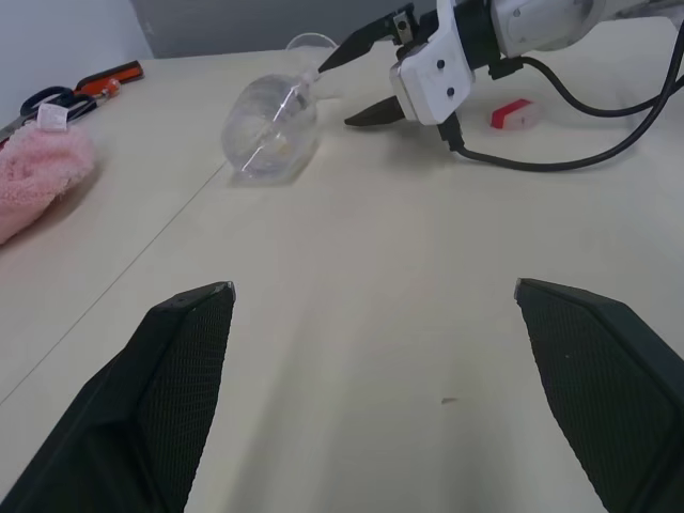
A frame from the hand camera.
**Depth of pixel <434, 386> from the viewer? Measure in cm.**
It's roughly 19 cm from the lens.

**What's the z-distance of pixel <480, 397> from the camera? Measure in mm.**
It's 182 mm away.

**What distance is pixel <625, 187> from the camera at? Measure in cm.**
Close to 27 cm.

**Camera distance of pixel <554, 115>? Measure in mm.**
Somewhere near 350 mm.

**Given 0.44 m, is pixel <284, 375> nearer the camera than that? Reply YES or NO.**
YES

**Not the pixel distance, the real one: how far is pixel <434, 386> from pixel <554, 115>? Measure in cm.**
About 27 cm.

